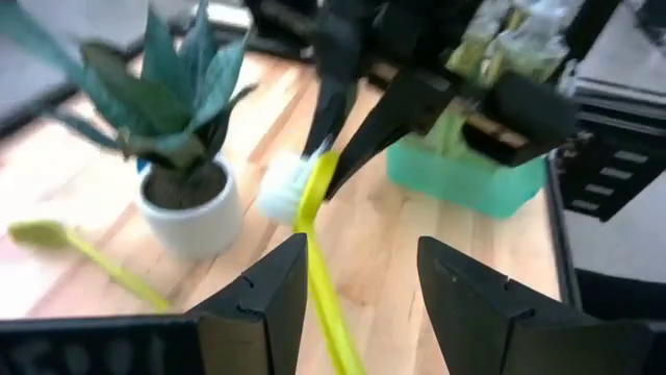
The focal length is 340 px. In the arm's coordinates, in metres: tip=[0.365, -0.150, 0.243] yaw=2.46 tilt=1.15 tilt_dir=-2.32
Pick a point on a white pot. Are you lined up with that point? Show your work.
White pot: at (198, 230)
Where the gripper would land if lowered vertically: below the picture
Error right in the picture ≈ -0.116 m
Error up in the picture ≈ 0.135 m
Picture right, in the arm's axes = (cos(yaw), sin(yaw)) = (cos(2.46), sin(2.46)) = (-0.777, 0.630)
Picture up, in the arm's axes = (-sin(yaw), cos(yaw)) = (-0.630, -0.777)
Move = error right × picture right + error up × picture up = -0.116 × (-0.777, 0.630) + 0.135 × (-0.630, -0.777) = (0.005, -0.178) m
New position = tip + move = (0.365, -0.150) + (0.005, -0.178) = (0.370, -0.328) m
Length of the move = √(0.005² + (-0.178)²) = 0.178 m
Lined up (within 0.02 m)? 0.178 ≥ 0.02, so no
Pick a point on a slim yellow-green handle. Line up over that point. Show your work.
Slim yellow-green handle: at (126, 279)
Where the gripper would land if lowered vertically: below the picture
Error right in the picture ≈ -0.182 m
Error up in the picture ≈ 0.105 m
Picture right, in the arm's axes = (cos(yaw), sin(yaw)) = (cos(2.46), sin(2.46)) = (-0.777, 0.630)
Picture up, in the arm's axes = (-sin(yaw), cos(yaw)) = (-0.630, -0.777)
Move = error right × picture right + error up × picture up = -0.182 × (-0.777, 0.630) + 0.105 × (-0.630, -0.777) = (0.075, -0.196) m
New position = tip + move = (0.365, -0.150) + (0.075, -0.196) = (0.440, -0.346) m
Length of the move = √(0.075² + (-0.196)²) = 0.210 m
Already lined up (within 0.02 m)? 0.210 ≥ 0.02, so no
